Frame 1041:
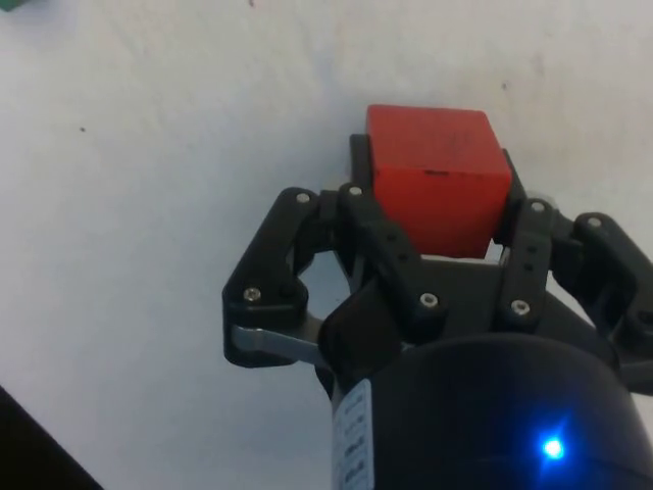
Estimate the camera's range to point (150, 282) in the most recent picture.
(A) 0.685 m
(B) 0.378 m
B
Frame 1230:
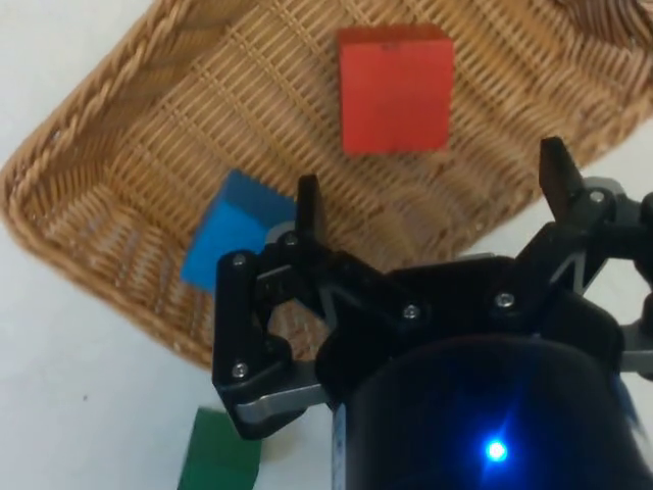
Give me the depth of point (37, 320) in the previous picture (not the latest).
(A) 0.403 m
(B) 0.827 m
A
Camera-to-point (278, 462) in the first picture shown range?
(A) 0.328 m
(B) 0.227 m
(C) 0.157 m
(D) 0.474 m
D
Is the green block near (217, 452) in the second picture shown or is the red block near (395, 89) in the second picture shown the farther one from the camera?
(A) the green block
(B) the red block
A
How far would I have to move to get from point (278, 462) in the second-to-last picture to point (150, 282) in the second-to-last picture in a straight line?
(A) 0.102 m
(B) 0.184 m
B
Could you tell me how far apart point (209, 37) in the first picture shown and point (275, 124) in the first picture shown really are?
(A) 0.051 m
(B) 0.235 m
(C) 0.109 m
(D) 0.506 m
A
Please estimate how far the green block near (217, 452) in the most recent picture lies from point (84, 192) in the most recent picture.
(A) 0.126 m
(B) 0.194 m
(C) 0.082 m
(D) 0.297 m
B
